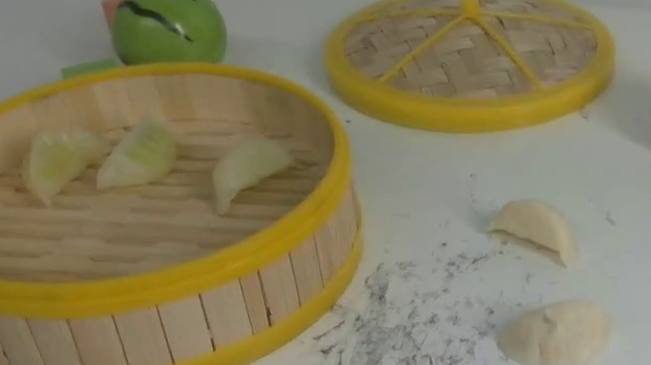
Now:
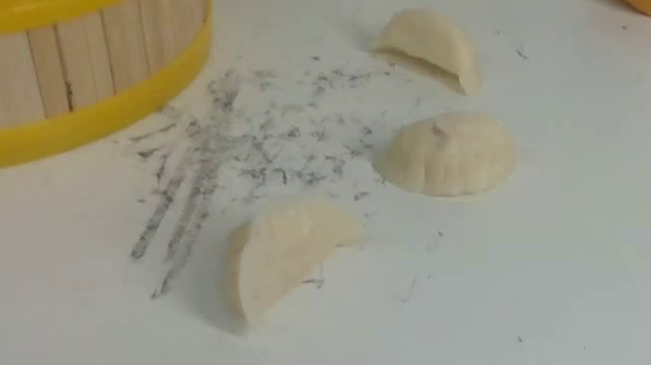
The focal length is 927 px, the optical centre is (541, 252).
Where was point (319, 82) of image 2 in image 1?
[449, 267]
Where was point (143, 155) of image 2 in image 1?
[325, 352]
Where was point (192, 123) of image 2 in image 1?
[357, 318]
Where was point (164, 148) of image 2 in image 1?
[339, 344]
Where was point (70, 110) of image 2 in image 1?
[269, 326]
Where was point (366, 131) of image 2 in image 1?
[489, 311]
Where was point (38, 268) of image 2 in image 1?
out of view
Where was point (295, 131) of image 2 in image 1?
[434, 317]
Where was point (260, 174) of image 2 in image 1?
[412, 361]
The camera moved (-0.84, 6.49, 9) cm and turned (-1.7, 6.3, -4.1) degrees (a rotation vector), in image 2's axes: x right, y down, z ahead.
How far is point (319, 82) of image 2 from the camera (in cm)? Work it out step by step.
Match in image 1: (449, 267)
Lens distortion: small
Corrected for the turn = (449, 267) rotated by (1.7, -6.3, 4.1) degrees = (345, 229)
Parallax in y = 229 − 82 = 147 px
Pixels from centre = 229 − 252 = -23 px
Depth = (focal length × move down − pixels from centre × move ahead) ÷ parallax = (927 × 6.49 − (-23) × 9) ÷ 147 = (6016.23 − (-207)) ÷ 147 = 6223.23 ÷ 147 = 42.3 cm
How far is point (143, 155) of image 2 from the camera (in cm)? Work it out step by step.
Match in image 1: (325, 352)
Lens distortion: small
Corrected for the turn = (325, 352) rotated by (1.7, -6.3, 4.1) degrees = (209, 307)
Parallax in y = 307 − 155 = 152 px
Pixels from centre = 307 − 252 = 55 px
Depth = (focal length × move down − pixels from centre × move ahead) ÷ parallax = (927 × 6.49 − 55 × 9) ÷ 152 = (6016.23 − 495) ÷ 152 = 5521.23 ÷ 152 = 36.3 cm
